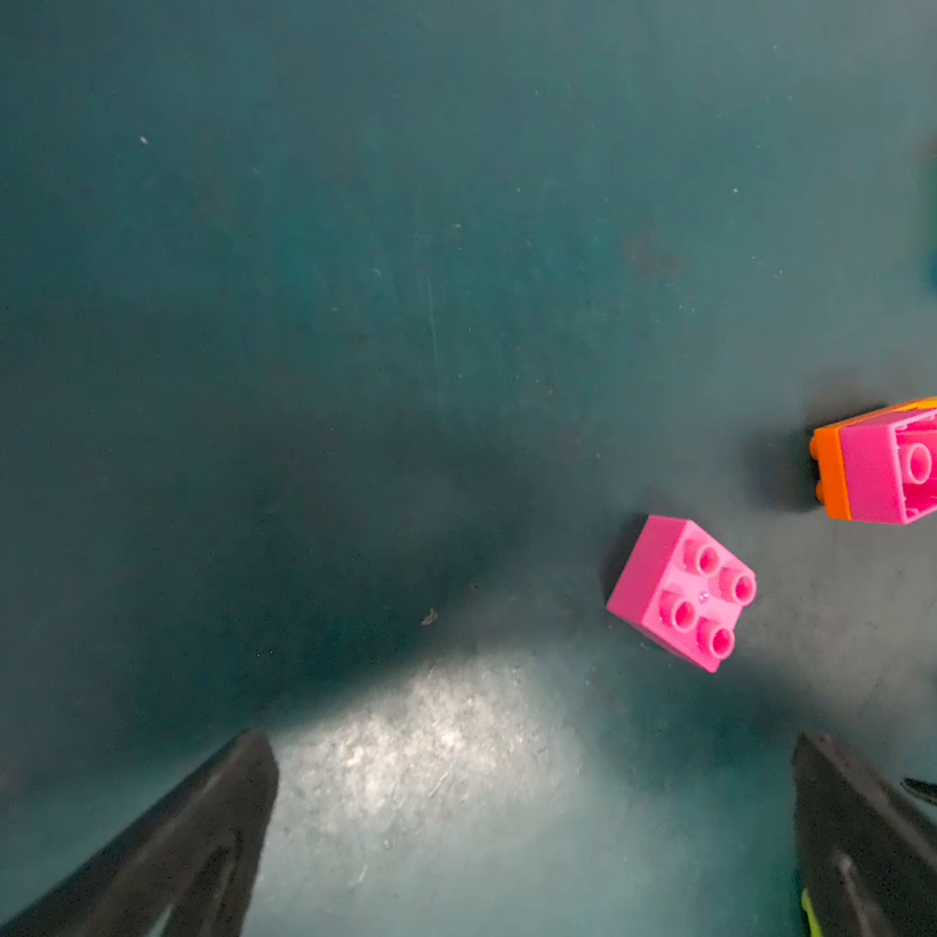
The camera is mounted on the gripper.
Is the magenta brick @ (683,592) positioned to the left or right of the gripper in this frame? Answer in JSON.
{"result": "right"}
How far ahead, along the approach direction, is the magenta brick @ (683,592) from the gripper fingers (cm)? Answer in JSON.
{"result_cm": 5.7}
